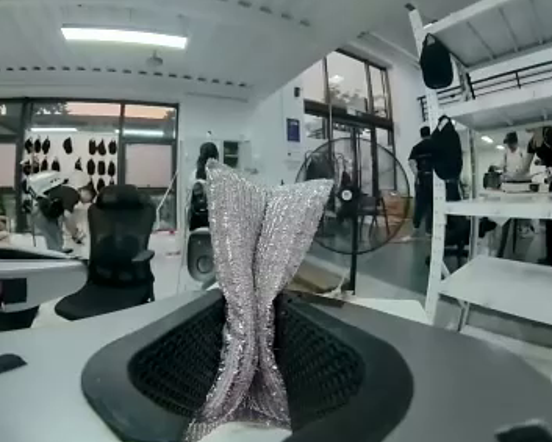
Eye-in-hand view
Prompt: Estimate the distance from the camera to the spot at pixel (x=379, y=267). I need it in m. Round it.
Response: 2.4

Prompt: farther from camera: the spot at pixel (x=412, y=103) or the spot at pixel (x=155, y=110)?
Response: spot at pixel (x=412, y=103)

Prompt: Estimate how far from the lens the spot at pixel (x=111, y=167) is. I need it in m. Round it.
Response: 3.1

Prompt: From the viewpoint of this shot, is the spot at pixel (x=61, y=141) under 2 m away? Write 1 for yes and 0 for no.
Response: 0

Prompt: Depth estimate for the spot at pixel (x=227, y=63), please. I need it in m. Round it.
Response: 2.7

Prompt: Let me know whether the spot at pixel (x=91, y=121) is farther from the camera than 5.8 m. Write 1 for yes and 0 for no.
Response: 0

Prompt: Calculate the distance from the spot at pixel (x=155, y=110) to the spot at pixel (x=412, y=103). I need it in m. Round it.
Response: 5.8

